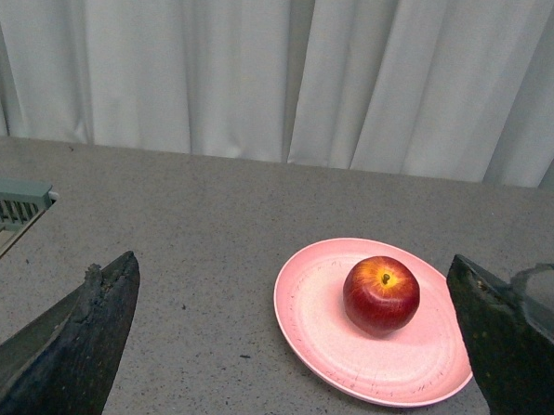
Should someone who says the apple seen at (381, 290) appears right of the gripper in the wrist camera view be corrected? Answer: no
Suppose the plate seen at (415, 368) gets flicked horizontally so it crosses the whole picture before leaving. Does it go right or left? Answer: left
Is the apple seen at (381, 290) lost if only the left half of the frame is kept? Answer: yes
